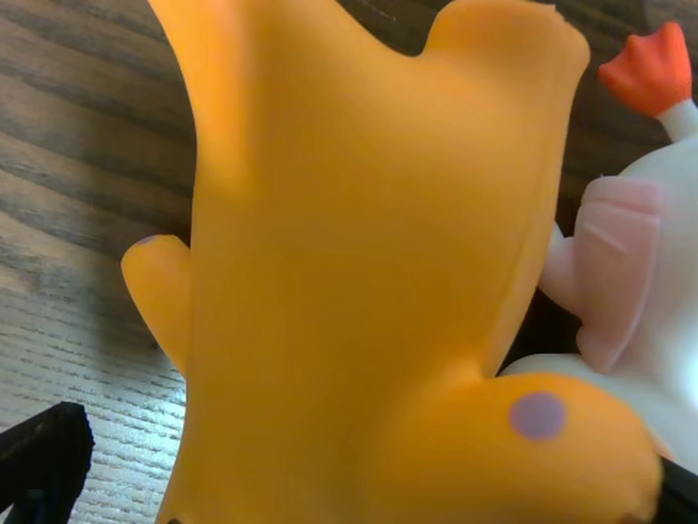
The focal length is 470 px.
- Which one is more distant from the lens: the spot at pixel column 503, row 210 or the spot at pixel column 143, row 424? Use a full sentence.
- Of the spot at pixel column 503, row 210 and the spot at pixel column 143, row 424, the camera is farther from the spot at pixel column 143, row 424.
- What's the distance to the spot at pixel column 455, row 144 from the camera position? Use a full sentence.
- The distance between the lens and the spot at pixel column 455, row 144 is 70 mm.
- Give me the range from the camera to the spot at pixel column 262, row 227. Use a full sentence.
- The distance between the camera and the spot at pixel column 262, row 227 comes out to 74 mm.
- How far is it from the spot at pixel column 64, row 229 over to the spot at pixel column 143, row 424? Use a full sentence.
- Going straight from the spot at pixel column 64, row 229 to the spot at pixel column 143, row 424 covers 57 mm.
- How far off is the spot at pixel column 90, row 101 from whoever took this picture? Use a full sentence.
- The camera is separated from the spot at pixel column 90, row 101 by 109 mm.
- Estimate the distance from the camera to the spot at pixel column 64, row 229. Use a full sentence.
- The spot at pixel column 64, row 229 sits 114 mm from the camera.
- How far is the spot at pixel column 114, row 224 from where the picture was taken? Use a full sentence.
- The spot at pixel column 114, row 224 has a depth from the camera of 115 mm.
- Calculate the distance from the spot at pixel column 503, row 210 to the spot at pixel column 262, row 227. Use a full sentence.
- The estimated distance from the spot at pixel column 262, row 227 to the spot at pixel column 503, row 210 is 36 mm.
